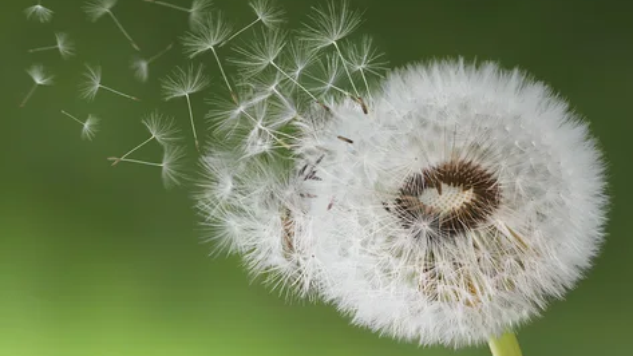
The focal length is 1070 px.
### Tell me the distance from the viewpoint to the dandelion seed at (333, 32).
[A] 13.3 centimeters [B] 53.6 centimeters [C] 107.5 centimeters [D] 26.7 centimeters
[A]

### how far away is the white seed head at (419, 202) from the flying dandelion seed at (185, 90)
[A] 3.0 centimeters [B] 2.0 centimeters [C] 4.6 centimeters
[C]

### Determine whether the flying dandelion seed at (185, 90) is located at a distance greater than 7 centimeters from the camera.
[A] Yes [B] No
[A]

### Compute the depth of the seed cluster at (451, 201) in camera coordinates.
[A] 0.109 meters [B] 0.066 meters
[A]

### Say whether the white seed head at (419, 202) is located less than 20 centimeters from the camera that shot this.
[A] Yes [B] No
[A]

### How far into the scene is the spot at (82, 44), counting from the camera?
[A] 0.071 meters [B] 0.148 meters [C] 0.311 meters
[B]

